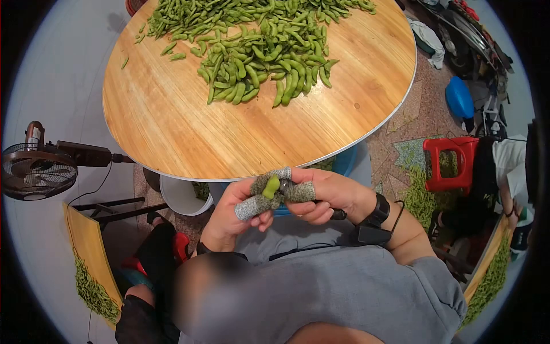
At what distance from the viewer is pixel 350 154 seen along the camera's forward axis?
435 millimetres

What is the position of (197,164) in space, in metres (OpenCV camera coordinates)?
(-0.145, -0.001, 0.321)

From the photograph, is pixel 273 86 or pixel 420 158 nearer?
pixel 273 86

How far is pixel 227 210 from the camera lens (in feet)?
0.80

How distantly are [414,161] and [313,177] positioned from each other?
4.140 feet

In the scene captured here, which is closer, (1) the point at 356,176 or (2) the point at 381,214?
(2) the point at 381,214

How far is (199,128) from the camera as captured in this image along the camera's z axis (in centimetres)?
32.5

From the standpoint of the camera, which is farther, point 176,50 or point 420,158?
point 420,158

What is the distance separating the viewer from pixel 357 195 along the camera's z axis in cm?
22.3

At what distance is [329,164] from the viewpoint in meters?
0.53

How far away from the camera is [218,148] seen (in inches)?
12.61

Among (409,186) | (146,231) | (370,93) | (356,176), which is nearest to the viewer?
(370,93)

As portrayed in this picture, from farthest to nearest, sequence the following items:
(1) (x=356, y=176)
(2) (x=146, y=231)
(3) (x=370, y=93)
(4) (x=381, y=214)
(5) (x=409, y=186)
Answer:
(2) (x=146, y=231), (5) (x=409, y=186), (1) (x=356, y=176), (3) (x=370, y=93), (4) (x=381, y=214)

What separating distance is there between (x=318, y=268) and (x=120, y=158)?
1.01 m

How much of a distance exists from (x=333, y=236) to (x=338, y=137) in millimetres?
185

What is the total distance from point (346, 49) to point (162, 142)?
1.514ft

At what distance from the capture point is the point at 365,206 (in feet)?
0.76

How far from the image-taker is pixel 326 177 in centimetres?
22.5

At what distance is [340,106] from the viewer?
304mm

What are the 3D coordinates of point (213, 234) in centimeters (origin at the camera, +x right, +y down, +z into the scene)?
(-9.6, 11.4, 25.9)

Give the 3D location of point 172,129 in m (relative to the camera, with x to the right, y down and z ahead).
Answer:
(-0.216, -0.077, 0.332)

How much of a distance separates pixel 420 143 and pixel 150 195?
2.18 meters

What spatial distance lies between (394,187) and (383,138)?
13.76 inches
